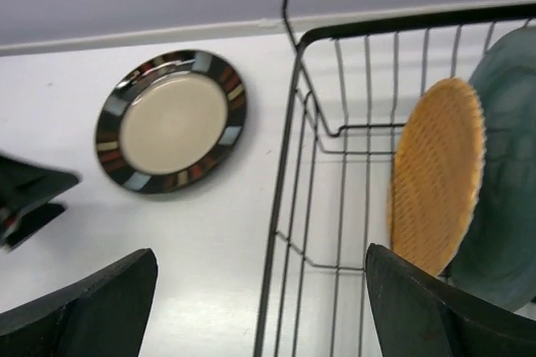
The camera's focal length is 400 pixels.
Operator: What about the teal plate near x=529, y=78, within 44 cm of the jaw tips?
1. No 2. Yes
Robot: 2
Operator: Quick sanity check: is the round orange woven wicker plate near x=433, y=189 closer than 10 cm to the end effector tips?
1. No 2. Yes
Robot: 1
